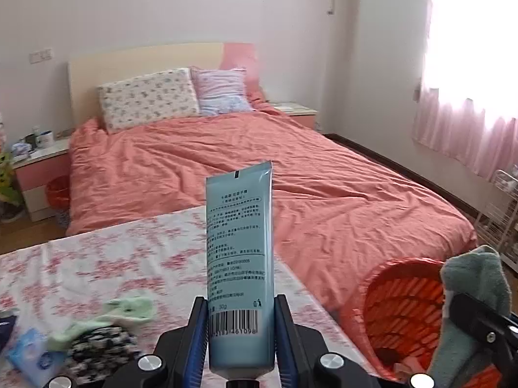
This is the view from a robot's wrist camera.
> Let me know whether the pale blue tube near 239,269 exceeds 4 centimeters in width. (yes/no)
no
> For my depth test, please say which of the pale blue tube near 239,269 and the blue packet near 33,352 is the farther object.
the blue packet
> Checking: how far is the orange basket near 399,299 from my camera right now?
46.4 centimeters
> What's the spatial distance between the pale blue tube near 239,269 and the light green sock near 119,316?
22.2 centimeters
